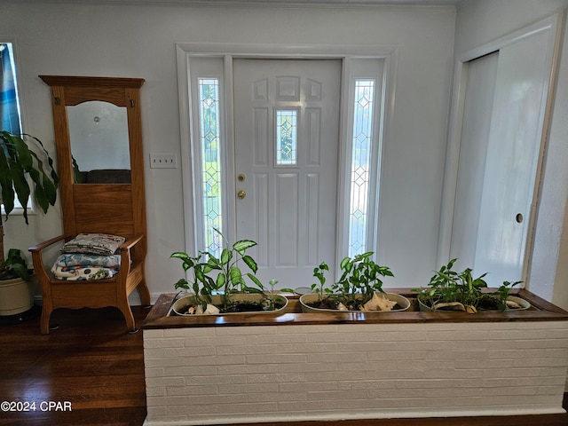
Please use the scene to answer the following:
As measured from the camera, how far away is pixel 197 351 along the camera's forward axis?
4.24 ft

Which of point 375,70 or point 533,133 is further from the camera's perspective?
point 375,70

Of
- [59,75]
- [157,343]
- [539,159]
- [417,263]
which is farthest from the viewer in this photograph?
[417,263]

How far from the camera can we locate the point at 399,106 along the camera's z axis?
8.10ft

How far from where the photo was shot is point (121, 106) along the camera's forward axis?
7.68ft

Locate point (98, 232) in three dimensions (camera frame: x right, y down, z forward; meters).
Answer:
(-1.33, 0.14, 2.43)

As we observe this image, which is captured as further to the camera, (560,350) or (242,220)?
(242,220)

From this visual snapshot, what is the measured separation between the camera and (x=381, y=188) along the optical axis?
101 inches

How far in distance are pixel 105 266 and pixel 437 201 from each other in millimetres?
2398

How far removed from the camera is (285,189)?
2.62m

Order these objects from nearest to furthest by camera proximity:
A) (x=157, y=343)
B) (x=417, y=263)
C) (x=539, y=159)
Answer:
1. (x=157, y=343)
2. (x=539, y=159)
3. (x=417, y=263)

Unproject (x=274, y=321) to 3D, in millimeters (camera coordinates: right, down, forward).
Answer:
(-36, 416, 1290)

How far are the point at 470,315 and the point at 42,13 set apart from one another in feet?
9.97

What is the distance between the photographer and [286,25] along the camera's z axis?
2324 millimetres

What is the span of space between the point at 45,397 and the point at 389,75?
2780 millimetres

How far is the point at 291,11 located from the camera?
7.57 feet

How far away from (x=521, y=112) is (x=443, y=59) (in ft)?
2.85

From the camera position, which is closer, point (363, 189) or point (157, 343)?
point (157, 343)

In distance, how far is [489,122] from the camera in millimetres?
2061

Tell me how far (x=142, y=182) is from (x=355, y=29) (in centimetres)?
186

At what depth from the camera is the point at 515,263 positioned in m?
1.82

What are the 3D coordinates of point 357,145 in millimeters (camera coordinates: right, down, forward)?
(560, -519, 2582)

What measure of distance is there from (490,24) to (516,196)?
1.07 m
